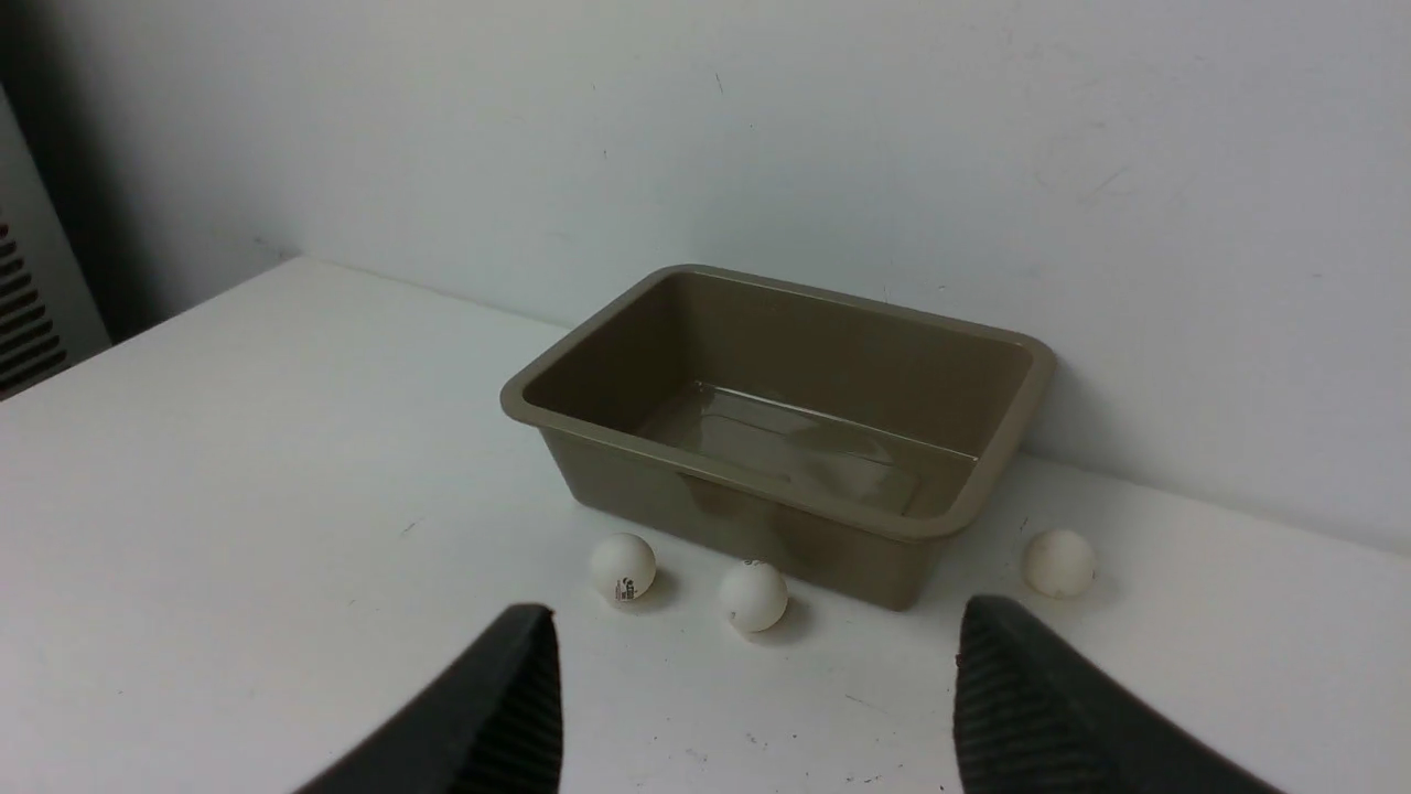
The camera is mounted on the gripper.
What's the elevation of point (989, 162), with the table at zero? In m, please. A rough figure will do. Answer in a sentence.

Its height is 0.20 metres.

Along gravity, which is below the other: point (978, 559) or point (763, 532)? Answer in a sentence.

It's point (978, 559).

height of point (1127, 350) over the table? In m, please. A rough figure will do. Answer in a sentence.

Its height is 0.10 metres.

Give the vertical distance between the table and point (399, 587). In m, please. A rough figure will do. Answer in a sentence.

Its height is 0.00 metres.

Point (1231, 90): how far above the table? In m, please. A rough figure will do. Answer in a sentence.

It's 0.26 metres up.

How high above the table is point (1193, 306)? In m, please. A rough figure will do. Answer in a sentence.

It's 0.13 metres up.

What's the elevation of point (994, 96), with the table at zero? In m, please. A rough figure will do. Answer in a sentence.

It's 0.25 metres up.

